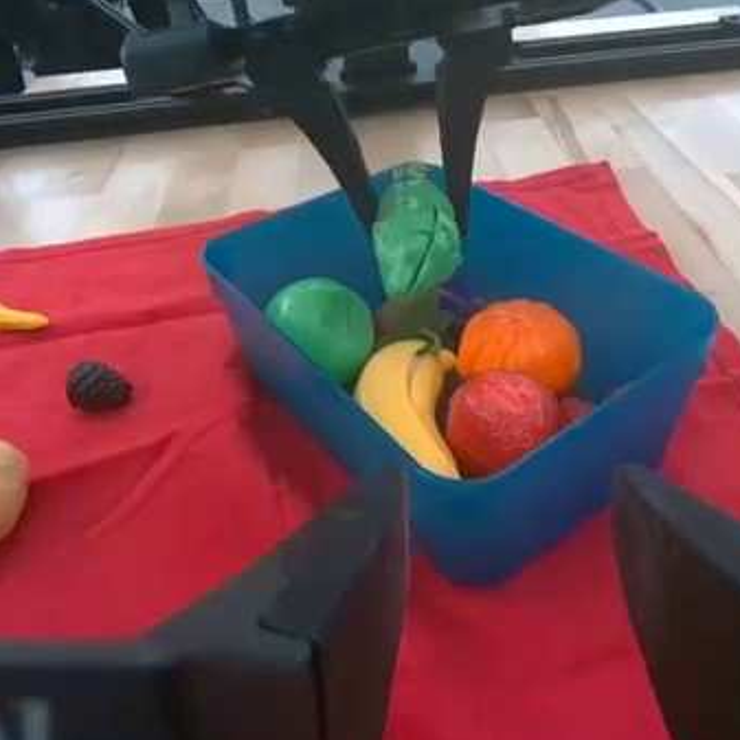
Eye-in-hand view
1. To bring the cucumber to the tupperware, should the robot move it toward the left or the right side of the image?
Right.
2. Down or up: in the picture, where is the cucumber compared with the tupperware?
Up.
